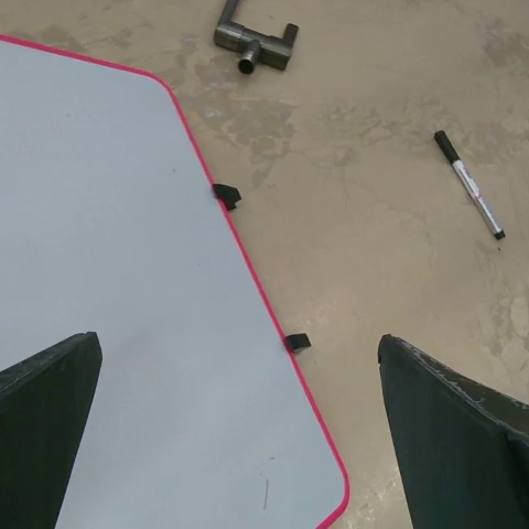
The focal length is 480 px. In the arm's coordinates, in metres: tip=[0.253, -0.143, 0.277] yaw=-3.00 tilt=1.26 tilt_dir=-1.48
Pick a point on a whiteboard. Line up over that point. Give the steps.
Whiteboard: pixel (6, 215)
Going straight down, the gripper lands at: (201, 415)
Error right in the picture ≈ -0.126 m
Error up in the picture ≈ 0.107 m
Picture right, in the arm's axes = (cos(yaw), sin(yaw)) = (cos(-3.00), sin(-3.00)) = (-0.990, -0.141)
Picture up, in the arm's axes = (-sin(yaw), cos(yaw)) = (0.141, -0.990)
Move = error right * picture right + error up * picture up = -0.126 * (-0.990, -0.141) + 0.107 * (0.141, -0.990) = (0.140, -0.088) m
New position = tip + move = (0.253, -0.143) + (0.140, -0.088) = (0.393, -0.231) m
Distance to move = sqrt(0.140^2 + (-0.088)^2) = 0.165 m
Already lined up (within 0.02 m)? 0.165 >= 0.02, so no
